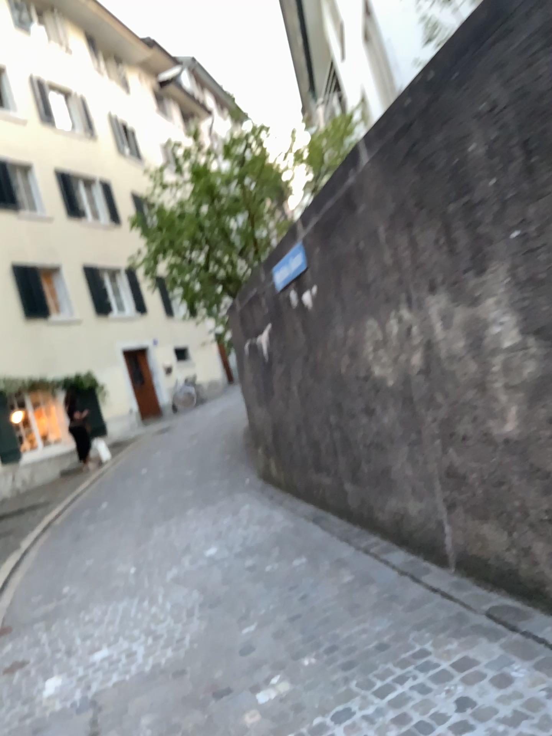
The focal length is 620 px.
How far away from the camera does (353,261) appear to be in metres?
3.89

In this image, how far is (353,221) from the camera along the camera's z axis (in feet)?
12.4

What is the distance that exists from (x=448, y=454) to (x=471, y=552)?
50 centimetres

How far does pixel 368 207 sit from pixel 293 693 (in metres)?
2.53

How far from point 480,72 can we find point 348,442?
267 centimetres

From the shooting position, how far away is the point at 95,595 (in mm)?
4746

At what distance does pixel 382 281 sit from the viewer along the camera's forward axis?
140 inches

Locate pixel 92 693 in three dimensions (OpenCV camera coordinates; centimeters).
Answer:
(-96, 175, 325)

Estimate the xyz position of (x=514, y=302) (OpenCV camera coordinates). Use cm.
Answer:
(99, -24, 255)

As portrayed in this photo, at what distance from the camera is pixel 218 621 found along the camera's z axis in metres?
3.65

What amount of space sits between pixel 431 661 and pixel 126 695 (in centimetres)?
156

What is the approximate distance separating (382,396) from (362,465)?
2.30ft

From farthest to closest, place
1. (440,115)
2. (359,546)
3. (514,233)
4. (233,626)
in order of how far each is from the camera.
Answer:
(359,546) → (233,626) → (440,115) → (514,233)

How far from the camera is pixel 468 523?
3115 mm

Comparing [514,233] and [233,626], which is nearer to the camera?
[514,233]

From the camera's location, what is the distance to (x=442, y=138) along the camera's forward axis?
2.80 metres

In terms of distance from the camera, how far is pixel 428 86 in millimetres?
2848

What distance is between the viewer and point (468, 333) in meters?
2.88

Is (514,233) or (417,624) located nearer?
(514,233)

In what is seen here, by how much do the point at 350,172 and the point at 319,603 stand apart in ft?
8.31

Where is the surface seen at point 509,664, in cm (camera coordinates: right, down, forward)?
(92, 120, 243)

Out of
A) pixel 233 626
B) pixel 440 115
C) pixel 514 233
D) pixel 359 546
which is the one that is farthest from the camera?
pixel 359 546
